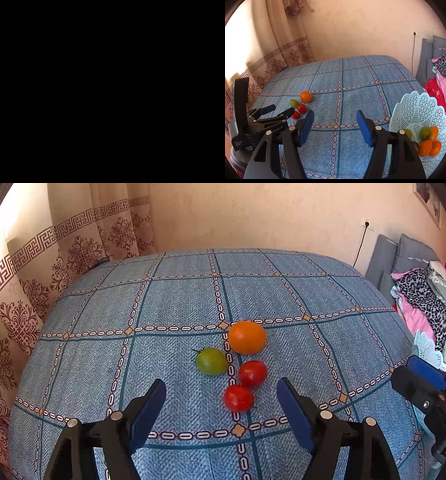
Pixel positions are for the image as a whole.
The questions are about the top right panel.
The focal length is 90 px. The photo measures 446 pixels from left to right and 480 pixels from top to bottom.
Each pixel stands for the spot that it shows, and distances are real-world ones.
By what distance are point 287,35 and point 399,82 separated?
34.62 inches

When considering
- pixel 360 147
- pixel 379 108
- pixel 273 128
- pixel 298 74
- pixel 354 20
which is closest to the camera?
pixel 273 128

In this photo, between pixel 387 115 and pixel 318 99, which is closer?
pixel 387 115

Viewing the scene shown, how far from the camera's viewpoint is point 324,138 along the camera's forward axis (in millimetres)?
172

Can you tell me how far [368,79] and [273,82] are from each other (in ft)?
1.71

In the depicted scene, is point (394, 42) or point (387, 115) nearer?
point (387, 115)

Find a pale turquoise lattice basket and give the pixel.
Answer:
(418, 110)

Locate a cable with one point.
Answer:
[414,33]

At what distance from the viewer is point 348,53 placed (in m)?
1.02

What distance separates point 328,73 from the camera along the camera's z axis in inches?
14.49

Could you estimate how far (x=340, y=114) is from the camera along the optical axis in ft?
0.70

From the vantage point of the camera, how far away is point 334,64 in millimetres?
437

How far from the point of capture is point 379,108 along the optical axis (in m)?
0.19

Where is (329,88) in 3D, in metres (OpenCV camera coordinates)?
(-0.018, -0.005, 0.293)

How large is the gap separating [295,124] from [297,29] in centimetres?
108.8

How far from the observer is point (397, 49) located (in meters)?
0.82

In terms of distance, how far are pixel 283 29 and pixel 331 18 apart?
0.57 m

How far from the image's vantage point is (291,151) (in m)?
0.04

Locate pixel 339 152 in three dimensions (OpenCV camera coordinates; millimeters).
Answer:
(10, 129, 141)
